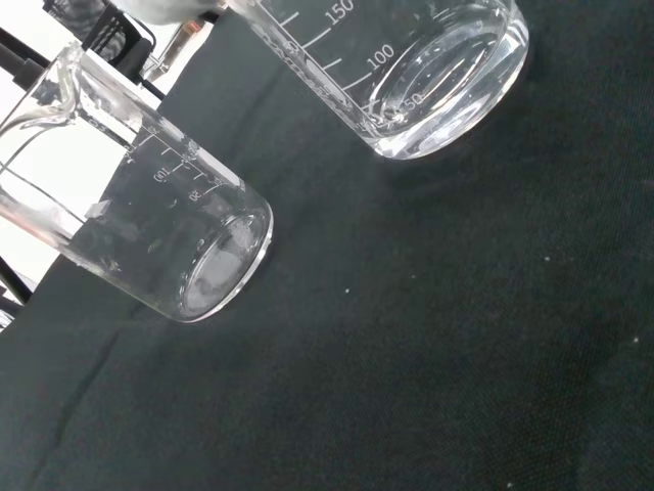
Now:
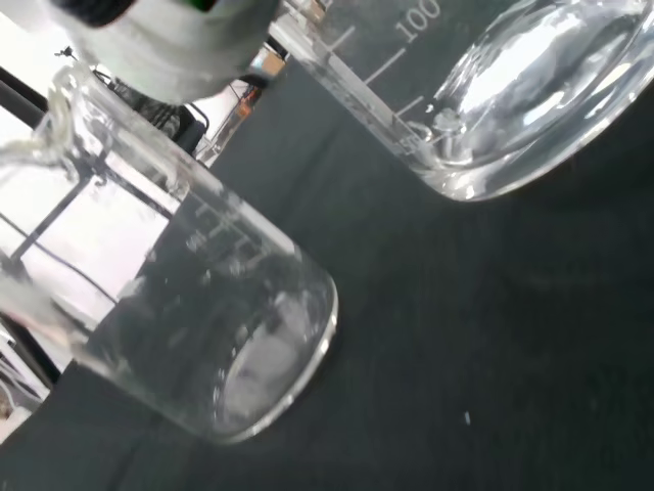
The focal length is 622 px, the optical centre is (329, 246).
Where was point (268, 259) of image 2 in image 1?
[219, 190]
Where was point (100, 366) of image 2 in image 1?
[95, 268]
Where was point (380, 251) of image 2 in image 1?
[305, 184]
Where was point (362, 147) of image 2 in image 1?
[297, 95]
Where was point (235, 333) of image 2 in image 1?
[196, 245]
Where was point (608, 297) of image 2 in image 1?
[435, 217]
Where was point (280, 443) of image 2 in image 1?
[230, 321]
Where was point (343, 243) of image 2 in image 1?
[279, 177]
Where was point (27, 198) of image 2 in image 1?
[41, 145]
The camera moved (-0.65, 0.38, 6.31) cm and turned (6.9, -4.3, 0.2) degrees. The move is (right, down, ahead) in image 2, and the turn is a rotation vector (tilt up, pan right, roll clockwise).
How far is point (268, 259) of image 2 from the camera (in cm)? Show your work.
In image 1: (219, 190)
Lens distortion: small
Corrected for the turn = (219, 190) rotated by (-6.9, 4.3, -0.2) degrees = (267, 266)
Parallax in y = 266 − 259 = 7 px, too small to triangulate
Depth by eye ≈ 17.7 cm
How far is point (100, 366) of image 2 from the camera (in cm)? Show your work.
In image 1: (95, 268)
Lens distortion: small
Corrected for the turn = (95, 268) rotated by (-6.9, 4.3, -0.2) degrees = (145, 343)
Parallax in x = 145 − 100 = 45 px
Pixels from centre = 145 − 329 = -184 px
Depth = (focal length × move right − pixels from centre × move ahead) / parallax = (622 × (-0.65) − (-184) × 6.31) / 45 = (-404.3 − (-1161.04)) / 45 = 756.74 / 45 = 16.8 cm
